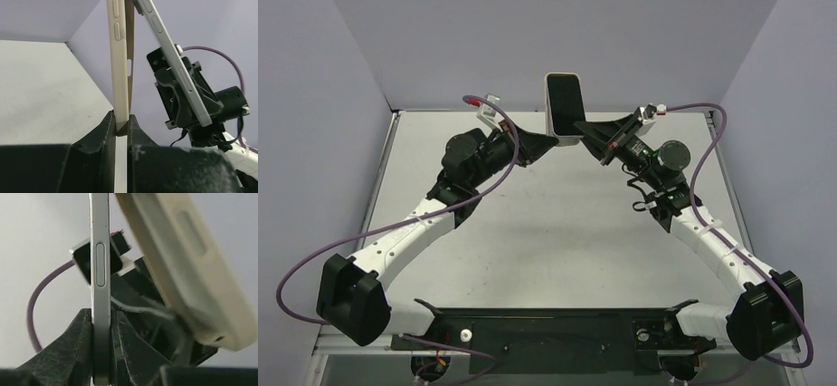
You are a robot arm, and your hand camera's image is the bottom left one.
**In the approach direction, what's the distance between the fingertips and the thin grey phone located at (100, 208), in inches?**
The thin grey phone located at (100, 208): 0.8 inches.

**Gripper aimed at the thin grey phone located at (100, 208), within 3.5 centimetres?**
No

